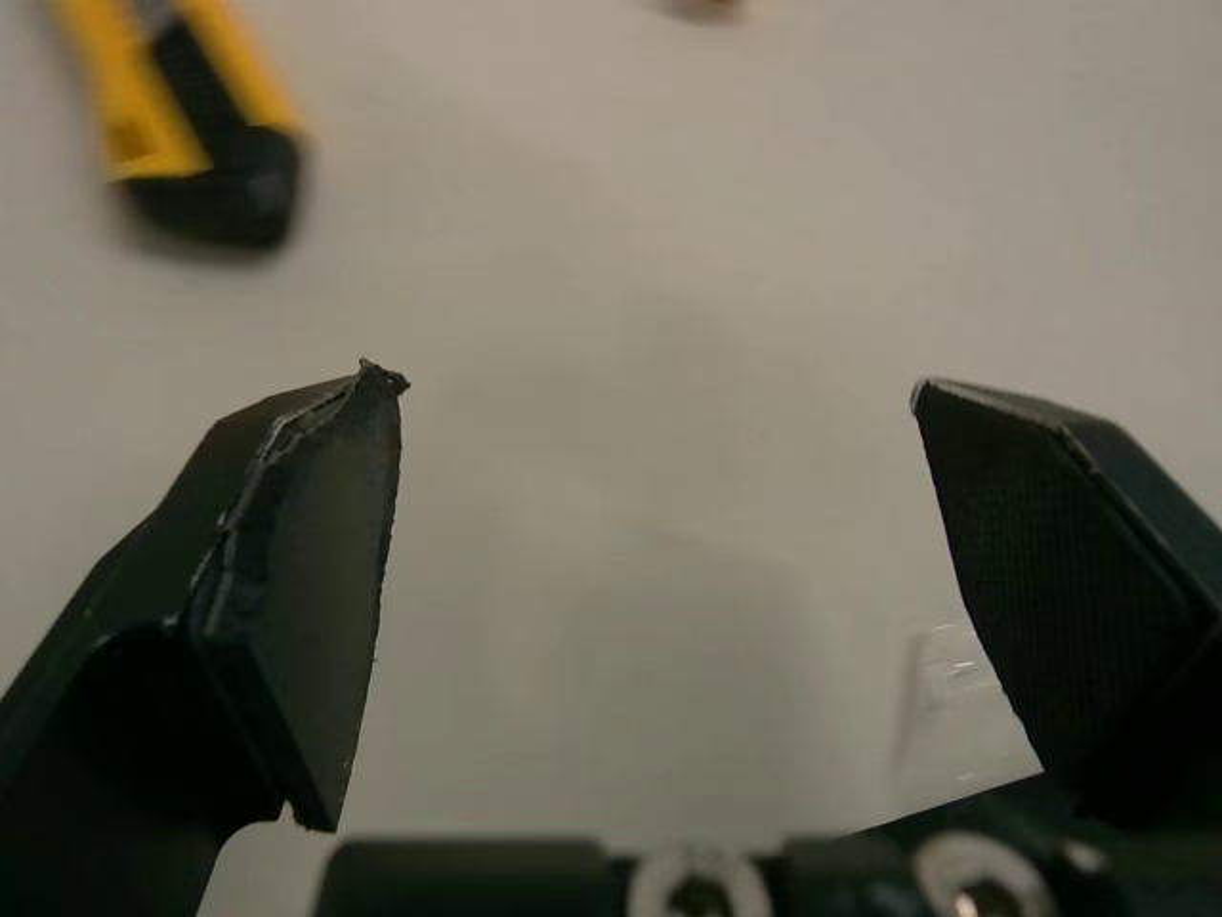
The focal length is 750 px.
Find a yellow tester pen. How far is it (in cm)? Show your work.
Position in the image: (201, 132)
Endpoints: (103, 142), (280, 88)
Size in pixels = √((280 - 103)² + (142 - 88)²) = 185 px
Actual size ≈ 3.6 cm
Distance from the camera = focal length · actual size / size in pixels = 750 · 3.6 / 185 = 14.6 cm
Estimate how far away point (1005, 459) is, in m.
0.076
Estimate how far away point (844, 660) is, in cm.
11.1
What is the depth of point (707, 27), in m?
0.183
